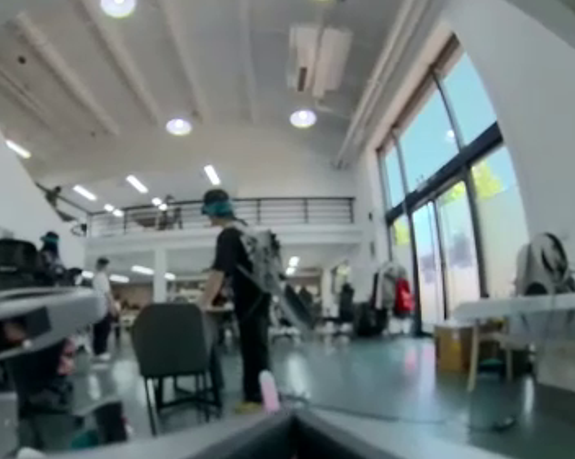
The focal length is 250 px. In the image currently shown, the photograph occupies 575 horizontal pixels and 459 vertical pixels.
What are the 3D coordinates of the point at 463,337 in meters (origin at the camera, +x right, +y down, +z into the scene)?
(1.670, 0.937, 1.850)

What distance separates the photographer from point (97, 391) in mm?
1693

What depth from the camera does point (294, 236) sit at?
6.259 metres

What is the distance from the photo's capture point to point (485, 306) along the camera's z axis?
144.6 centimetres

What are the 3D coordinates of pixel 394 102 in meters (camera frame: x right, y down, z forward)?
(1.995, -2.523, 4.468)

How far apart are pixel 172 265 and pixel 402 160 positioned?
6.548 m

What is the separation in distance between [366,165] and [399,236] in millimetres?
2028

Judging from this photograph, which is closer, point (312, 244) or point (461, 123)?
point (461, 123)

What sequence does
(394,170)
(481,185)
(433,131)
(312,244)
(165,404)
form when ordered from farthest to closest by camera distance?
1. (312,244)
2. (394,170)
3. (433,131)
4. (481,185)
5. (165,404)

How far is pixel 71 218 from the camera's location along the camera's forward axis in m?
6.079

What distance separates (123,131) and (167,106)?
68.01 inches

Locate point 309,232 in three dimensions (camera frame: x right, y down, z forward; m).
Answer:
(0.561, 0.075, 6.308)

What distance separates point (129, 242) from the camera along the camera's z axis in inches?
236.22

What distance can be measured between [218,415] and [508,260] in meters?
3.340

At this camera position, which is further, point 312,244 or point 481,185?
point 312,244

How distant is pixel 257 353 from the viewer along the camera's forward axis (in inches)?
64.34

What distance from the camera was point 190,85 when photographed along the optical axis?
5.629 m

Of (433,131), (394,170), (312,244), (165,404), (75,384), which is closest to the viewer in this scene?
(165,404)

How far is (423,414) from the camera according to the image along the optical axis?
117.9 cm

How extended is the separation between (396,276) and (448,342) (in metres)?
2.173

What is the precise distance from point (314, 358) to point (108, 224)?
23.014 feet

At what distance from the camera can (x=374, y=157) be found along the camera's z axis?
19.377 ft

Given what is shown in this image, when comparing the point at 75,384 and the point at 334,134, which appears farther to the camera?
the point at 334,134
